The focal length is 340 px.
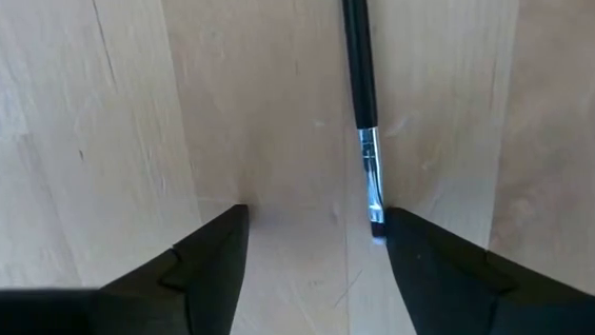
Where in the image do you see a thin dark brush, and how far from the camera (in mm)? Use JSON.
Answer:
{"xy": [357, 70], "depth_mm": 90}

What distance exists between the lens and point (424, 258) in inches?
3.25

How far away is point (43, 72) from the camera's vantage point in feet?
0.302

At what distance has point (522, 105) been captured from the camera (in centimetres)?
9.5

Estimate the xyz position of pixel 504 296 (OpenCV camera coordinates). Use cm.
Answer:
(3.5, 2.2, 5.8)

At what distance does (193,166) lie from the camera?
101 mm

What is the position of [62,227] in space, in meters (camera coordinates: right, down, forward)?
(-0.076, 0.019, 0.108)

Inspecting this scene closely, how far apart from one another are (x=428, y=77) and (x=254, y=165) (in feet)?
0.178

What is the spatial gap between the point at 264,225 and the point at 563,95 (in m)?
0.092

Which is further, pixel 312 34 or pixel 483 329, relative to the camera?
pixel 312 34

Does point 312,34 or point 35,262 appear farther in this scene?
point 35,262

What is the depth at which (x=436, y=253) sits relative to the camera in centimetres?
7.7

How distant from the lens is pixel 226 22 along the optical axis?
8.8cm

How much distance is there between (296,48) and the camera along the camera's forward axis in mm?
90

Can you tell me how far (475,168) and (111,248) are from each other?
0.117 meters

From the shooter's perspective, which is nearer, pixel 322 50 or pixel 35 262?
pixel 322 50

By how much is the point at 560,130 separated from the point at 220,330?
105 mm

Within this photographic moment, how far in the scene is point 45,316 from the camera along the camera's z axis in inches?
1.34
